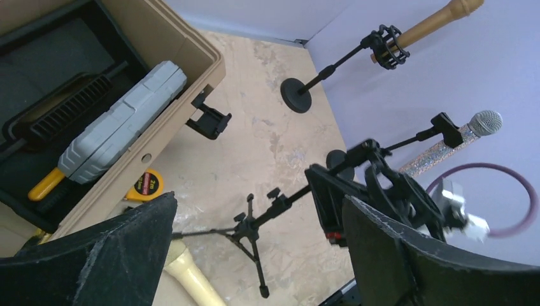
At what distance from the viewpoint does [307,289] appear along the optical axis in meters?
0.605

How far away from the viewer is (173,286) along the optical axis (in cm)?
44.6

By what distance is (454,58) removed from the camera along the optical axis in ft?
2.149

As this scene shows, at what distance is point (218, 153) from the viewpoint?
0.584 metres

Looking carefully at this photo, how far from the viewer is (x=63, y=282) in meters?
0.066

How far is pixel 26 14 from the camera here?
33.2 cm

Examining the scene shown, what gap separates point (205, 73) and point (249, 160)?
0.837 ft

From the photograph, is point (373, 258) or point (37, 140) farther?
point (37, 140)

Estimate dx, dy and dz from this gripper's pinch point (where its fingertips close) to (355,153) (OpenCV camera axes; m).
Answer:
(0.101, -0.027, 0.166)

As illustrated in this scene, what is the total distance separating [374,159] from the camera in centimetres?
29.5

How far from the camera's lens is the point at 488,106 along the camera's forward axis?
2.033ft

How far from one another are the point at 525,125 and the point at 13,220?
3.002ft

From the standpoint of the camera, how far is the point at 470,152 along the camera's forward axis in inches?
25.75

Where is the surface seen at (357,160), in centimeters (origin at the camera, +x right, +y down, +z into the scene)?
(9.6, 0.6, 31.4)

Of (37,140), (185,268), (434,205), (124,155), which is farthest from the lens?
(185,268)

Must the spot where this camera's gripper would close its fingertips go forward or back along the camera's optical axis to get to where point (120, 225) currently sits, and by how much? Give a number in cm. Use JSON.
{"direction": "back", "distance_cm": 5.4}

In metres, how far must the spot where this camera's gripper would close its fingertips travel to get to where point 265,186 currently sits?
0.485

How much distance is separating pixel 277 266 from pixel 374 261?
20.39 inches

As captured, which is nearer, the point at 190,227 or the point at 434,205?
the point at 434,205

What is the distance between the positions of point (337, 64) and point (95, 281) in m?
0.695

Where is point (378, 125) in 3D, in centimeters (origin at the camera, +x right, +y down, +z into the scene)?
(31.1, -8.8, 81.6)

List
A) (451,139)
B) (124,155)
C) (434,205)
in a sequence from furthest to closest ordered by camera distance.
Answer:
1. (451,139)
2. (124,155)
3. (434,205)

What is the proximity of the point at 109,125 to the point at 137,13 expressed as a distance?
0.695 feet

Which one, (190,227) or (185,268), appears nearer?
(185,268)

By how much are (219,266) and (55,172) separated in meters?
0.301

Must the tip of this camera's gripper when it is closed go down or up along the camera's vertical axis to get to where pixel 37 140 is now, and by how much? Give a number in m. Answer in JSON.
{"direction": "up", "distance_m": 0.043}

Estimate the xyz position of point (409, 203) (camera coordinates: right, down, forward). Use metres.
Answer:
(0.135, 0.048, 0.272)
